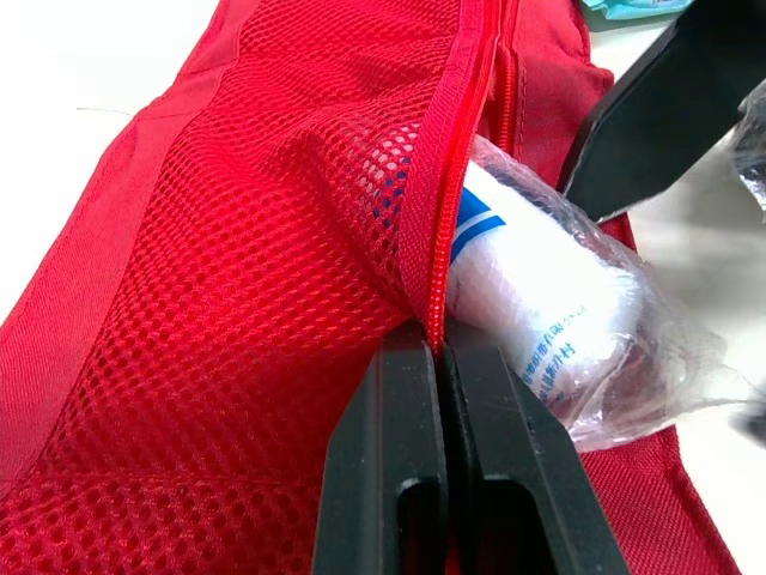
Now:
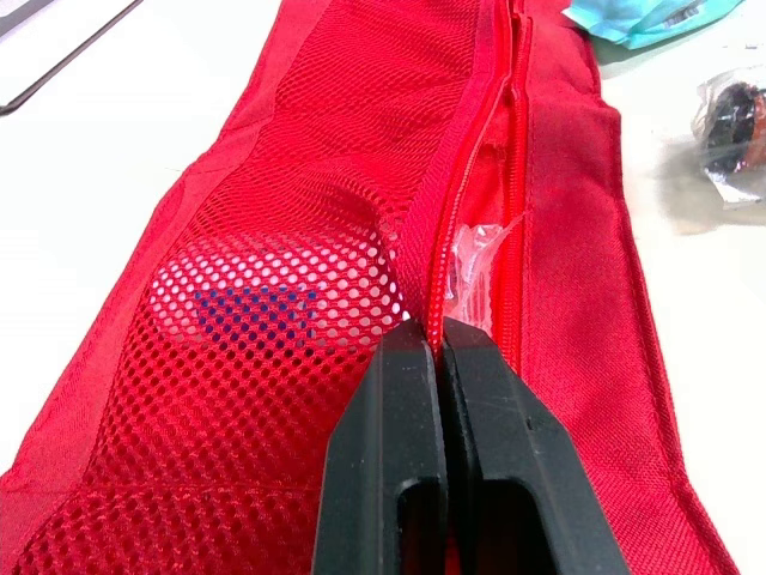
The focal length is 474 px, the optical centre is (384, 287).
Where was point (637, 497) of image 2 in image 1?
[635, 481]
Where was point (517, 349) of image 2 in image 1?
hidden
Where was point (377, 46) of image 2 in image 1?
out of view
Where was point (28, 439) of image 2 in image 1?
out of view
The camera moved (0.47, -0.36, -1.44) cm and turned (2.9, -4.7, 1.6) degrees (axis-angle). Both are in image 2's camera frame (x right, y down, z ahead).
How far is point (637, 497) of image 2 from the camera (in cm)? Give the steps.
In image 1: (635, 481)
Lens distortion: small
Without the rotation = (635, 481) rotated by (-2.9, 4.7, -1.6) degrees = (700, 512)
Disparity in x = 700 − 637 = 63 px
Pixels from centre = 700 − 384 = 316 px
Depth = (focal length × move right − pixels from centre × move ahead) / disparity = (474 × 0.47 − 316 × (-1.44)) / 63 = (222.78 − (-455.04)) / 63 = 677.82 / 63 = 10.8 cm
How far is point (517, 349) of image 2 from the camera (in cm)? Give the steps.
In image 1: hidden, so can't triangulate
Estimated depth ≈ 13.2 cm
